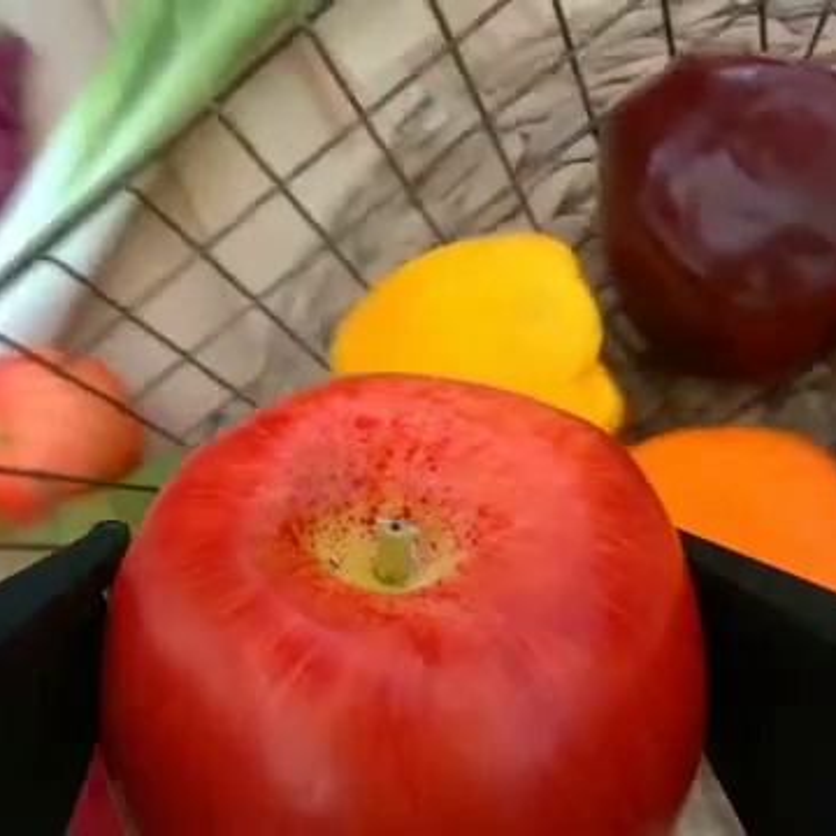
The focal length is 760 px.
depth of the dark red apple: 176 millimeters
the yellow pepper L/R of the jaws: right
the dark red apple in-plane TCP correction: 95 millimeters to the right; 41 millimeters up
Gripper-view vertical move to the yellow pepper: up
